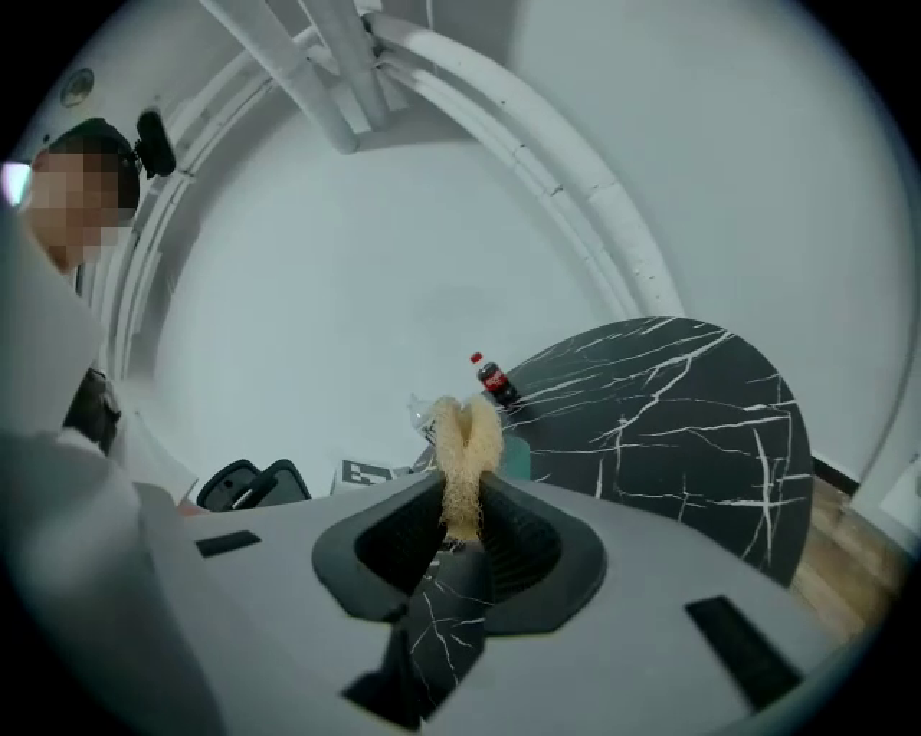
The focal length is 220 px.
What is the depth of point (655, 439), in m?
0.205
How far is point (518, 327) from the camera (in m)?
0.895
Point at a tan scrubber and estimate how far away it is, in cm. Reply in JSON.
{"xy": [471, 459], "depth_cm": 10.8}
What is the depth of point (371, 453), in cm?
102.2
